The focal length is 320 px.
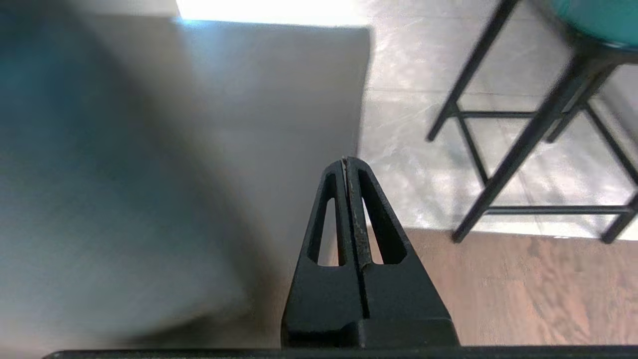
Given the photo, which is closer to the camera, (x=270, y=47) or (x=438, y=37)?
(x=270, y=47)

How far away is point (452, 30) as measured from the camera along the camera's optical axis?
153.3 centimetres

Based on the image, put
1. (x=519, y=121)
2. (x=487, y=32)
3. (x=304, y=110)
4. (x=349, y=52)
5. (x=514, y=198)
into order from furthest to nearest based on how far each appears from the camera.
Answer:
(x=519, y=121) → (x=514, y=198) → (x=487, y=32) → (x=349, y=52) → (x=304, y=110)

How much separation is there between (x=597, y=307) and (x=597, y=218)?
276 mm

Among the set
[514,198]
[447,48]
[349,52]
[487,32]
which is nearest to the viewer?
[349,52]

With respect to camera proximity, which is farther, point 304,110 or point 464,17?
point 464,17

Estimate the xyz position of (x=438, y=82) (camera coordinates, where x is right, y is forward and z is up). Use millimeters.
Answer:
(479, 1298, 392)

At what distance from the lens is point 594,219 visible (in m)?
0.910

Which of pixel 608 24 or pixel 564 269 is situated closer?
pixel 608 24

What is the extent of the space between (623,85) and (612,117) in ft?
0.374

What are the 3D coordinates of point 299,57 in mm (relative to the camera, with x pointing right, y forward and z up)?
(-25, 388, 147)

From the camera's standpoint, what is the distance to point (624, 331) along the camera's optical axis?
2.413 ft

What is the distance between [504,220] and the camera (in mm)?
915

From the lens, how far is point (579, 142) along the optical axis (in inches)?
42.92

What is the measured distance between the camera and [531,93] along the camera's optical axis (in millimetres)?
1257

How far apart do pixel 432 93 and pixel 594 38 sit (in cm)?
81.0

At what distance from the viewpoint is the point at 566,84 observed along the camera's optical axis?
0.534 meters

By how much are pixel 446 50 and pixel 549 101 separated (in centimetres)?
99.5

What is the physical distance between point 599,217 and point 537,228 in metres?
0.191

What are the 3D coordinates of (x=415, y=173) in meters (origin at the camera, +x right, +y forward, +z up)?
(0.302, 1.022, 0.021)

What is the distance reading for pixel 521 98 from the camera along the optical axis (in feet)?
4.063

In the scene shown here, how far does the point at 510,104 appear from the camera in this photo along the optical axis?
122.4 cm

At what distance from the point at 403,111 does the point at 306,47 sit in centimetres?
86.3
